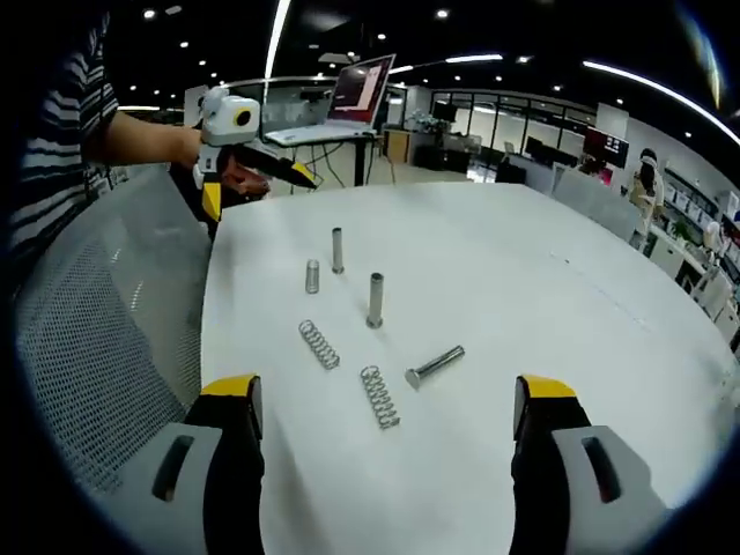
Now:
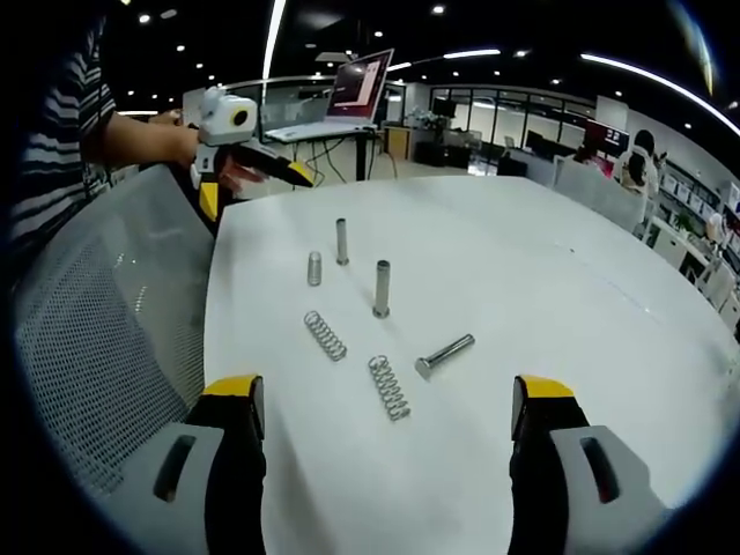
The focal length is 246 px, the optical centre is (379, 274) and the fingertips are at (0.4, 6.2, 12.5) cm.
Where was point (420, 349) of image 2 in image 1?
[411, 360]
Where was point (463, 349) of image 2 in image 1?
[453, 360]
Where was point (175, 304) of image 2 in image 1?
[173, 305]
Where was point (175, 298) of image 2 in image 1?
[173, 299]
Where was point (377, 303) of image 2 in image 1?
[371, 313]
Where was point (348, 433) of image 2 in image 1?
[341, 439]
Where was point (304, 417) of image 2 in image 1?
[300, 424]
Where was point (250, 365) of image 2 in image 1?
[247, 368]
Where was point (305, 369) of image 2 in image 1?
[300, 377]
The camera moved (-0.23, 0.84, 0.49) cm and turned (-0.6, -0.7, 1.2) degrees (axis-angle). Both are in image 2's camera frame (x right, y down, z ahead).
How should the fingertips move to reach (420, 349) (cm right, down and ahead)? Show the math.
In image 1: (411, 360)
Lens distortion: small
With the camera's turn undone = (411, 360) rotated by (0.6, 0.7, -1.2) degrees = (416, 357)
Parallax in y = 357 - 349 = 8 px, too small to triangulate
Depth by eye ≈ 20.4 cm
Right of the camera ≈ 3.5 cm
Down from the camera ≈ 6.5 cm
From the fingertips = (right, down, depth) - fingertips = (3.5, 6.5, 20.4) - (0.4, 6.2, 12.5) = (3.1, 0.3, 7.9) cm
Between the fingers? no
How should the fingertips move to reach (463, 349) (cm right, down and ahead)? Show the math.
In image 1: (453, 360)
Lens distortion: small
With the camera's turn undone = (453, 360) rotated by (0.6, 0.7, -1.2) degrees = (458, 356)
Parallax in y = 356 - 349 = 7 px, too small to triangulate
Depth by eye ≈ 20.4 cm
Right of the camera ≈ 7.5 cm
Down from the camera ≈ 6.7 cm
From the fingertips = (right, down, depth) - fingertips = (7.5, 6.7, 20.4) - (0.4, 6.2, 12.5) = (7.1, 0.5, 7.9) cm
Between the fingers? no
